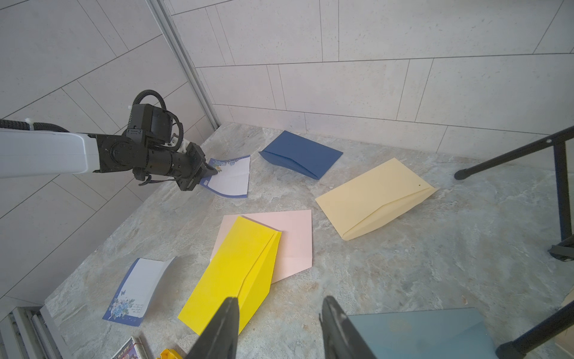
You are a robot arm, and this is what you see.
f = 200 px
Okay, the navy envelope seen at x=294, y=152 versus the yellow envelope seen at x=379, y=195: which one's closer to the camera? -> yellow envelope
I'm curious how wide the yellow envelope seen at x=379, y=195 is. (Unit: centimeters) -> 12.6
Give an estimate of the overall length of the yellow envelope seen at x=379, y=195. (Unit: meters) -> 0.221
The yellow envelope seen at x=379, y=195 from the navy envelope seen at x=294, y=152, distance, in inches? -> 10.3
